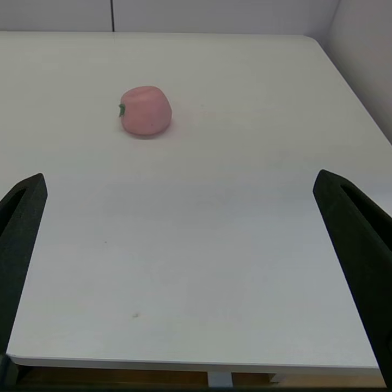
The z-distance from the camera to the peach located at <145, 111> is 15.5 inches.
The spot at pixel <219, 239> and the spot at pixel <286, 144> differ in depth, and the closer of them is the spot at pixel <219, 239>.
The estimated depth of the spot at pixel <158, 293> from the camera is 10.6 inches.
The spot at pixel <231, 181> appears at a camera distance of 14.6 inches.
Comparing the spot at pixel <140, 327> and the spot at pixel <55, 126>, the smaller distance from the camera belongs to the spot at pixel <140, 327>.
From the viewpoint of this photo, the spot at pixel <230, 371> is 9.5 inches away.
